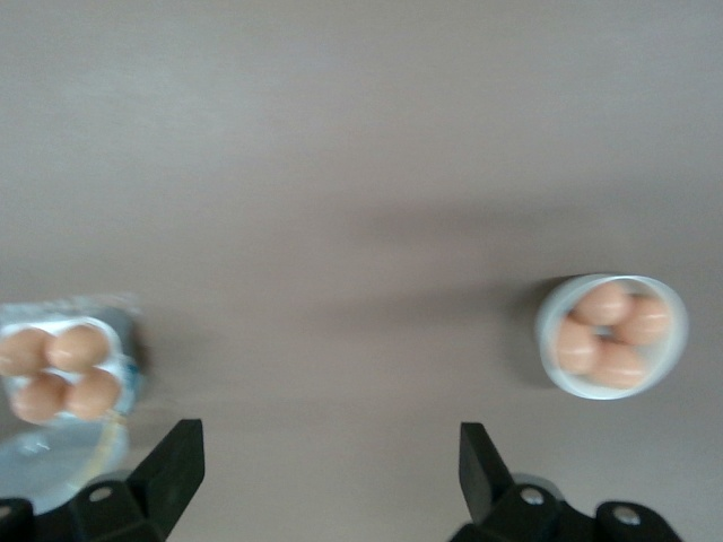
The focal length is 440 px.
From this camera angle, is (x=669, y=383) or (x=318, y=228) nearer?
(x=318, y=228)

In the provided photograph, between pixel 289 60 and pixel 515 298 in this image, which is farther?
pixel 515 298

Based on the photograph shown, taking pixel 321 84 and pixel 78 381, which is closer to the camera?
pixel 321 84

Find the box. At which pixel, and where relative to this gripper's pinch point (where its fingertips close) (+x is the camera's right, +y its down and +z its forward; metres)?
(62,374), offset (-0.264, 0.033, 0.231)

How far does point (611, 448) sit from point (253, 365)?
15.42 inches

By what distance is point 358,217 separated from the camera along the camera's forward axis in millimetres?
389

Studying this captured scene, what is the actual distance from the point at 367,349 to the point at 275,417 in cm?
12.1

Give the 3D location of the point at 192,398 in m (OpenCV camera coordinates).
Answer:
(-0.172, 0.126, 0.436)

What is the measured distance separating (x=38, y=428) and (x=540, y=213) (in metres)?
0.51

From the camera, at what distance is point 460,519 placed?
49.1cm

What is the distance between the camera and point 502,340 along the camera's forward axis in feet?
1.40

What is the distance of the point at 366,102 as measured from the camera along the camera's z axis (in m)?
0.36

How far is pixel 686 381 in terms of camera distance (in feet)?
1.47

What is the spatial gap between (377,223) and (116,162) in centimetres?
23.0

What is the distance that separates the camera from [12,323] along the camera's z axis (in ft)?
1.34

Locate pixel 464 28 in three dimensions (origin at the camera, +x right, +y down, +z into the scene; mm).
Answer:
(81, -196, 348)

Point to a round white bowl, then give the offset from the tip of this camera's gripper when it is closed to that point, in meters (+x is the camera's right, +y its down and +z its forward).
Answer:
(610, 334), offset (0.238, -0.002, 0.237)

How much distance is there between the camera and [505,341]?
1.404ft

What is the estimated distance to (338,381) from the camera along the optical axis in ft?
1.43
